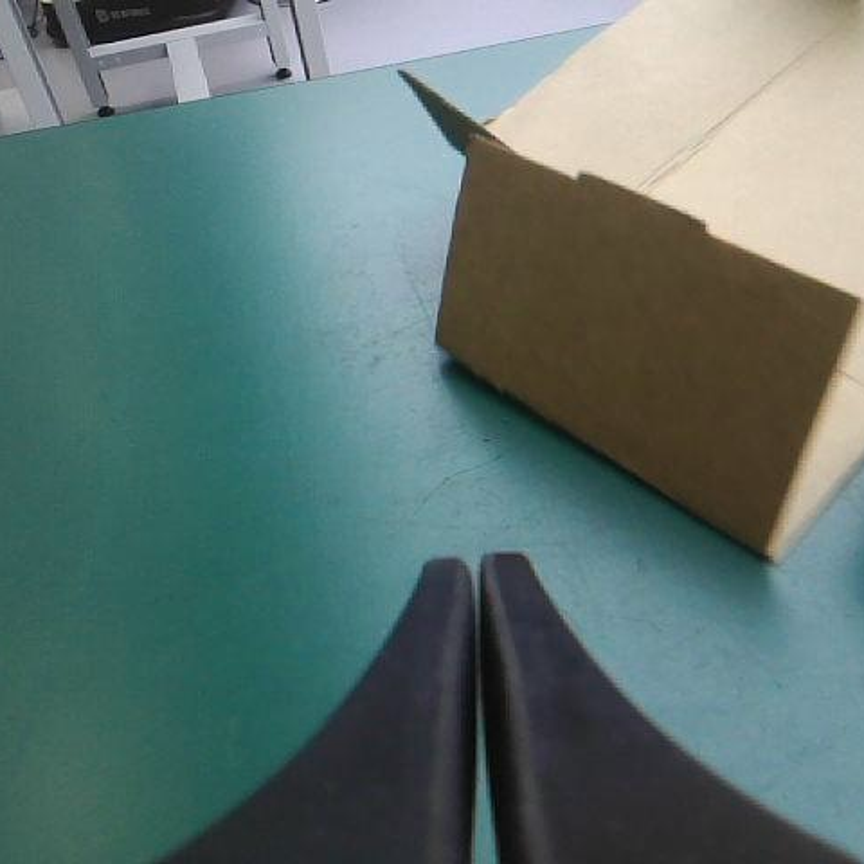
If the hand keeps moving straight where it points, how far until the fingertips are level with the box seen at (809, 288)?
18.0cm
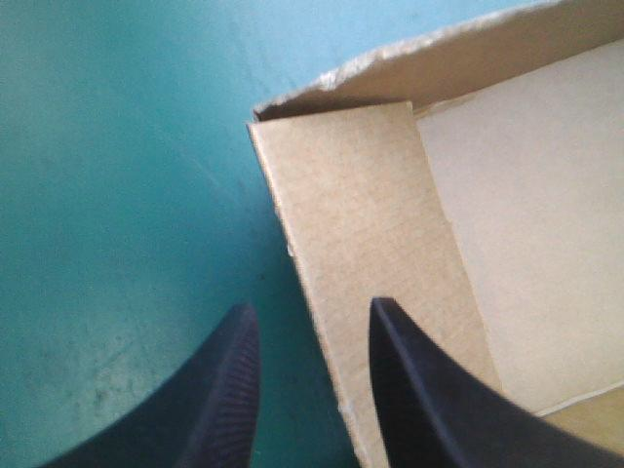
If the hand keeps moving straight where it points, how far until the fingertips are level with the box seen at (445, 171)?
17.1cm
